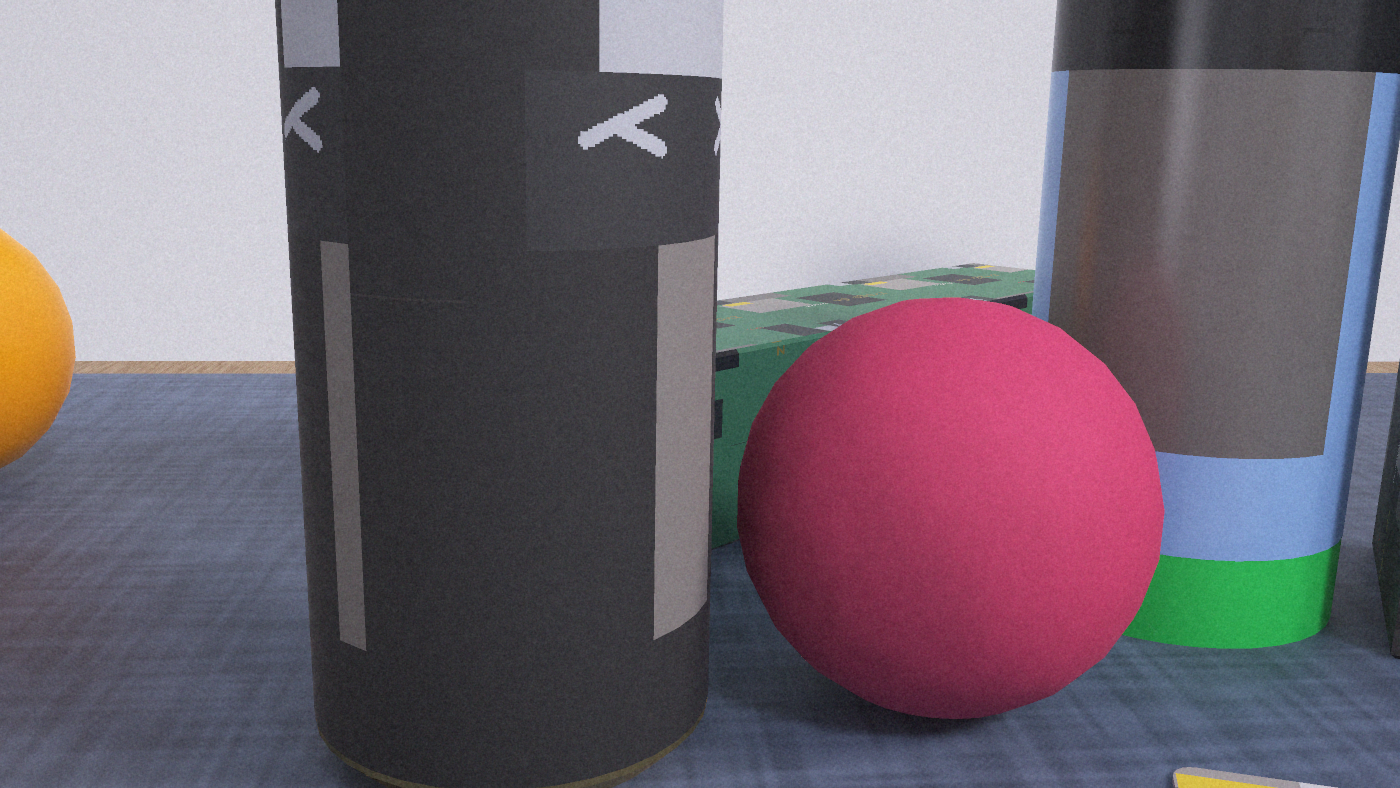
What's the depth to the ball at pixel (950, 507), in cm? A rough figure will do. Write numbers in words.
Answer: Fifteen centimetres
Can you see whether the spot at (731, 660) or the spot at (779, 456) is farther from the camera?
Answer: The spot at (731, 660)
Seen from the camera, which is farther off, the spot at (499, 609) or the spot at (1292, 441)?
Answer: The spot at (1292, 441)
